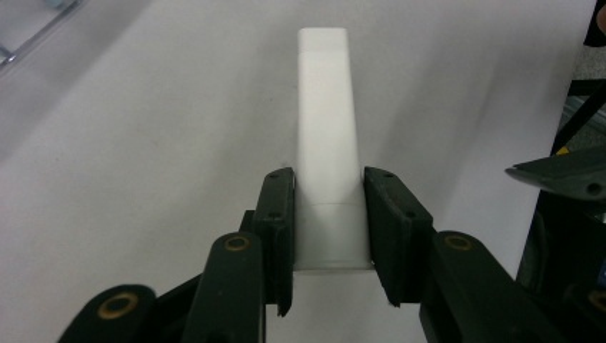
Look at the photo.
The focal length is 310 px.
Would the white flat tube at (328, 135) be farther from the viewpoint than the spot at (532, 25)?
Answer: no
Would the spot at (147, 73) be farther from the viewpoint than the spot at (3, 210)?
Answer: yes
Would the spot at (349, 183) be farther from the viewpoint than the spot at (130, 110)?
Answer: no
